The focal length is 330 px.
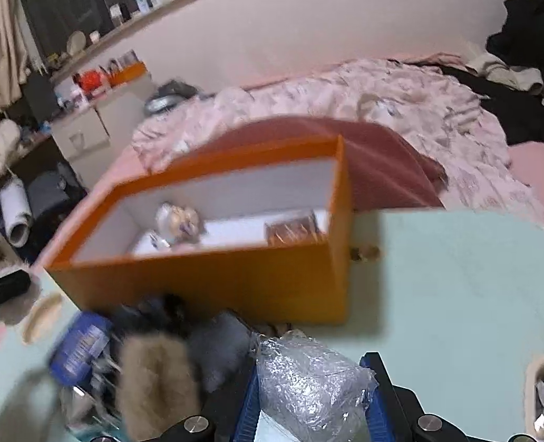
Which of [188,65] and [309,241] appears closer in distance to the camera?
[309,241]

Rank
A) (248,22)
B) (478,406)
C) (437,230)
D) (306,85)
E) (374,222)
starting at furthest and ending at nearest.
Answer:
(248,22)
(306,85)
(374,222)
(437,230)
(478,406)

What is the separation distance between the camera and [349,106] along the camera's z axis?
50.4 cm

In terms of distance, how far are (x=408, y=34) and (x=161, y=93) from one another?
1084 millimetres

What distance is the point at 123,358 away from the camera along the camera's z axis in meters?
0.136

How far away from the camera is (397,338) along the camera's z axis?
0.529 feet

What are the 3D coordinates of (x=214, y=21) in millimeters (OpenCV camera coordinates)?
(-267, -870, 1198)

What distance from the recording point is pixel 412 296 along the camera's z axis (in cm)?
18.2

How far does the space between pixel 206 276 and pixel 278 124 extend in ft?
0.754

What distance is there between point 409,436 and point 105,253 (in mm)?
303

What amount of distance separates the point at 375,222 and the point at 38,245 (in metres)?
1.773

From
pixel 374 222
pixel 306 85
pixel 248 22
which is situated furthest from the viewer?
pixel 248 22

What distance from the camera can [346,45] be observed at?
1.140 m

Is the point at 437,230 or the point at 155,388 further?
the point at 437,230

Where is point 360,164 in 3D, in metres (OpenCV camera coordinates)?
(0.077, -0.051, 0.277)

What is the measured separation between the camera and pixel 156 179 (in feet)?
0.977

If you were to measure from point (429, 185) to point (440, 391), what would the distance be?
0.199m

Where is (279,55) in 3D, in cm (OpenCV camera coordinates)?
(1.1, -70.4, 124.4)

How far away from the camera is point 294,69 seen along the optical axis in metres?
1.269

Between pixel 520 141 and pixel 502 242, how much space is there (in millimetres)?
582

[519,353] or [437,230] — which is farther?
[437,230]

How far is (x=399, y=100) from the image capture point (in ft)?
2.518

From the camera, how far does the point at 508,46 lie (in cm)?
77.3
